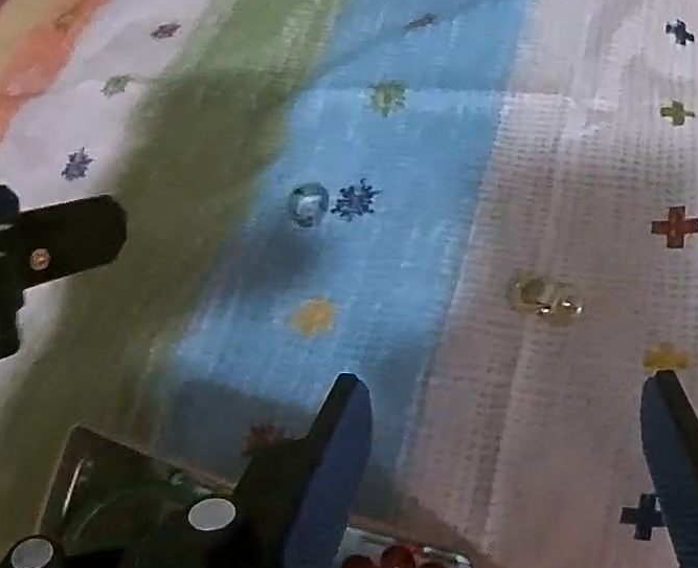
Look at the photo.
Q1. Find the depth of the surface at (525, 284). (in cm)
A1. 24.4

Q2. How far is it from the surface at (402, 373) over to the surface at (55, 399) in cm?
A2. 17.0

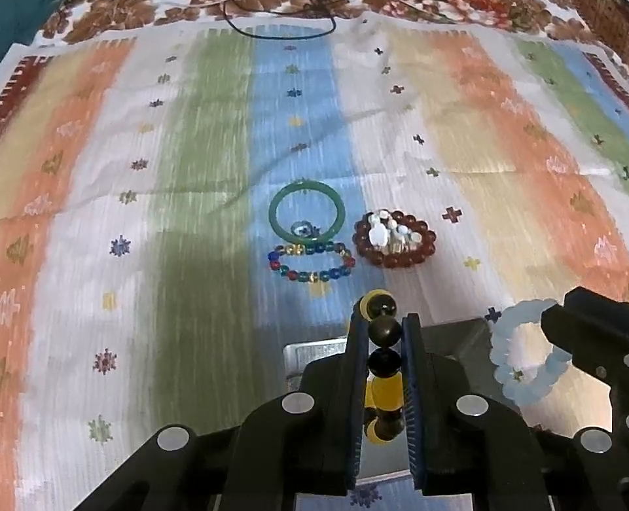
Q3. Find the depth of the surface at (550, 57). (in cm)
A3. 63.8

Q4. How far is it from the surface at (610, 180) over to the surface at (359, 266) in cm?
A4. 39.1

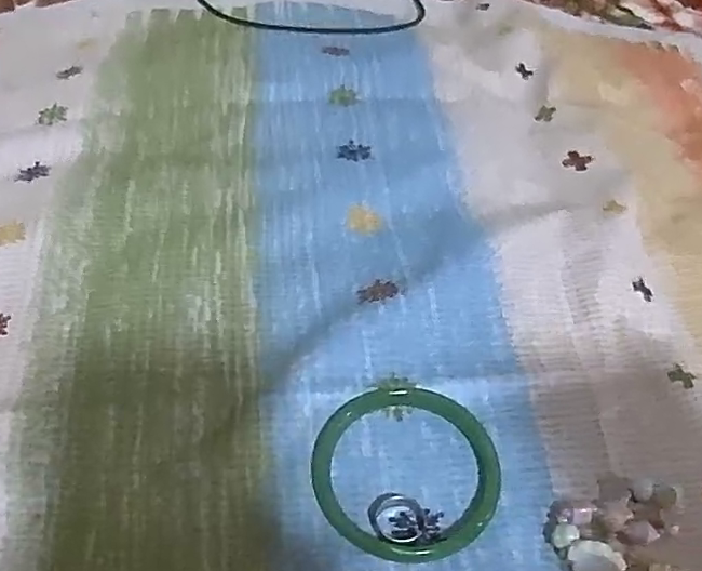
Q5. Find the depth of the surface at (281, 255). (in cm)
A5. 32.6

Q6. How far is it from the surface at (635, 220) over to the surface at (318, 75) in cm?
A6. 22.8

